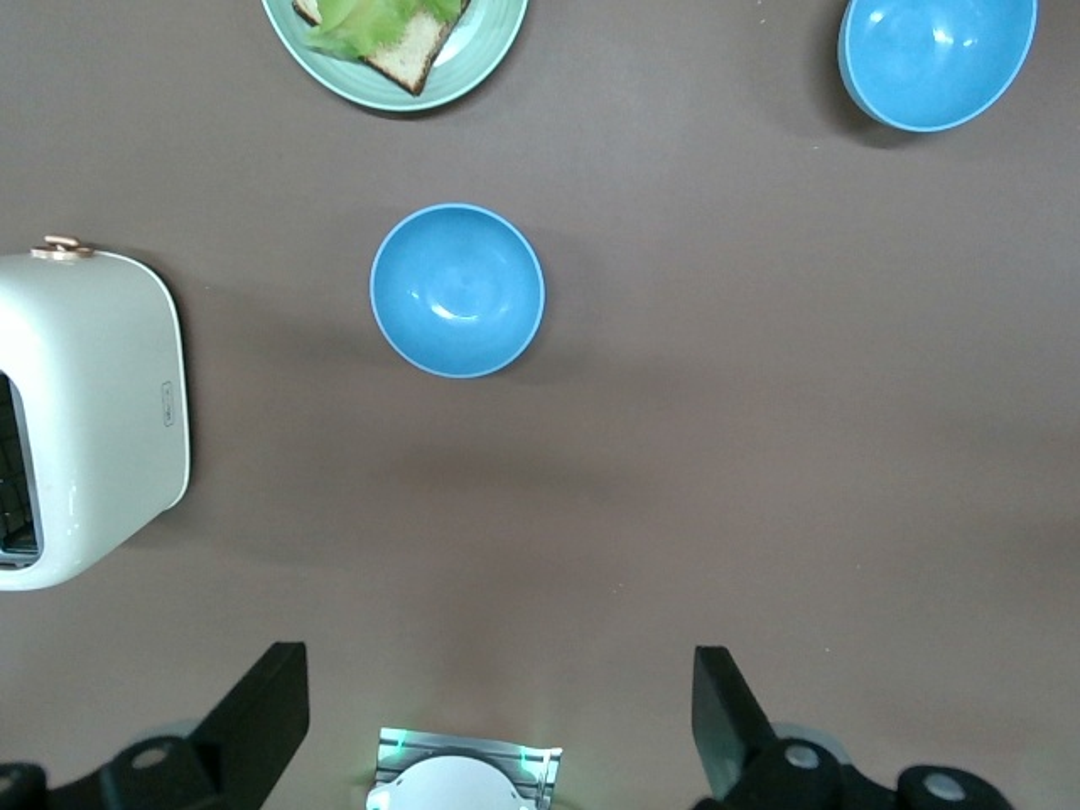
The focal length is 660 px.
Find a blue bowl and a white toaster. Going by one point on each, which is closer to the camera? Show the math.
Blue bowl: pixel (456, 274), depth ≈ 54.5 cm
White toaster: pixel (95, 459), depth ≈ 45.7 cm
Compare the depths: 45.7 < 54.5
Answer: white toaster
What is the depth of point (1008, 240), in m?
0.55
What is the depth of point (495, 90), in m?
0.51
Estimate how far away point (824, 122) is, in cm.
52.2
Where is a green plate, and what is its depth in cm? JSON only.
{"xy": [490, 26], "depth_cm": 49.1}
